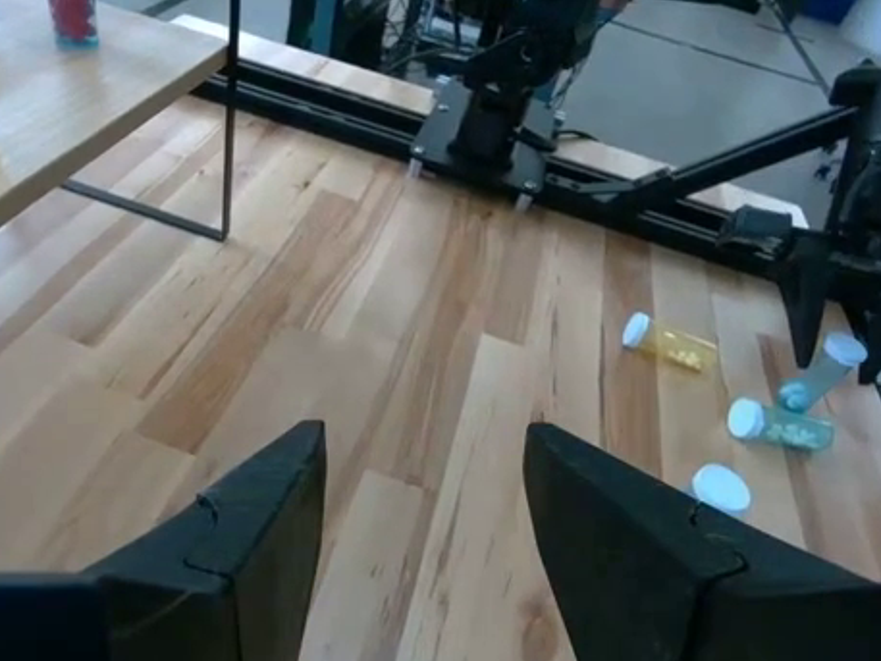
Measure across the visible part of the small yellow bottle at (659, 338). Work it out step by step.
Real size ≈ 7.2 cm
Opposite edges: (625, 327), (716, 358)
Apparent size = √((716 − 625)² + (358 − 327)²) = 96 px
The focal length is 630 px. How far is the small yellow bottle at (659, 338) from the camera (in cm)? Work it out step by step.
Depth = focal length × real size ÷ apparent size = 630 × 7.2 ÷ 96 = 47.2 cm
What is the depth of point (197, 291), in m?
0.427
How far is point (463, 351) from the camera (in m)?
0.434
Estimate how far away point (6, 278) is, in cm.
40.3
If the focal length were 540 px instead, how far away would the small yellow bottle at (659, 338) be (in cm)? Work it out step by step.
Depth = focal length × real size ÷ apparent size = 540 × 7.2 ÷ 96 = 40.5 cm
